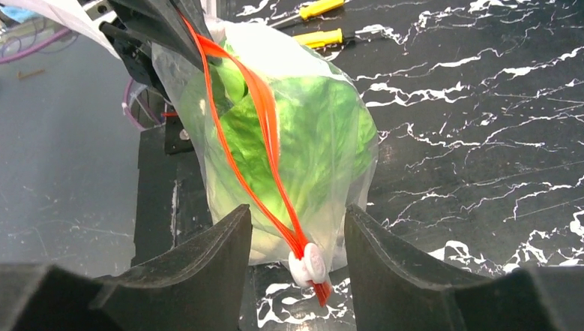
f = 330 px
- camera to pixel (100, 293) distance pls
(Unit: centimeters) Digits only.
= 4
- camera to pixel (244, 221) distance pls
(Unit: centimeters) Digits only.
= 13
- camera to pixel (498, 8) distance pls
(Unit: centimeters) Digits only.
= 43
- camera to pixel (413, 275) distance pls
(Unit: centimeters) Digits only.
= 7
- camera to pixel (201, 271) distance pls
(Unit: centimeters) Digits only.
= 8
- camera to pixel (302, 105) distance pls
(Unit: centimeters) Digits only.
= 17
